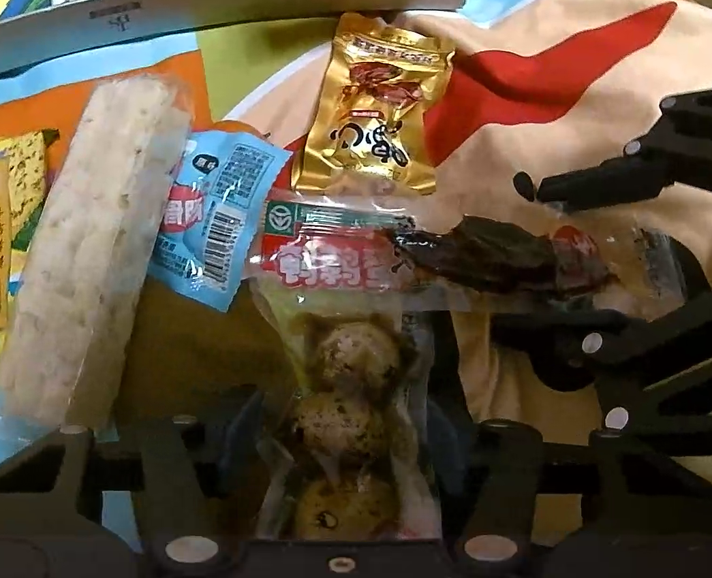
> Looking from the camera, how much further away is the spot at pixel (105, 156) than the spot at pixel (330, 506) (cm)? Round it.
2
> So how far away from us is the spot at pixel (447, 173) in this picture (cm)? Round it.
23
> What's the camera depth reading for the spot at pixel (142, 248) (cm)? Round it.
16
